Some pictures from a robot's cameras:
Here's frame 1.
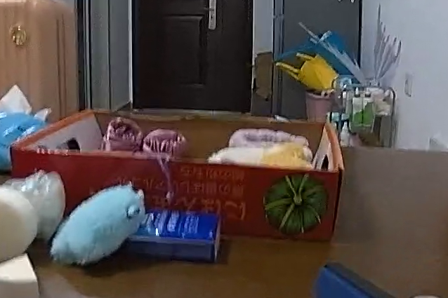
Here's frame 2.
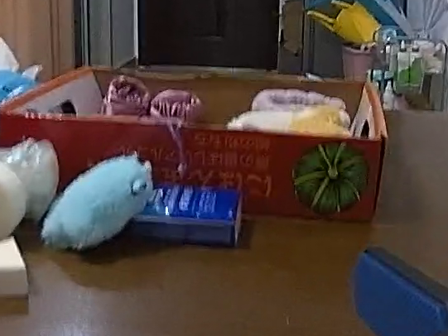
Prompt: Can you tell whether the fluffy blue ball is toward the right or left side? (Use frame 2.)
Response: Left.

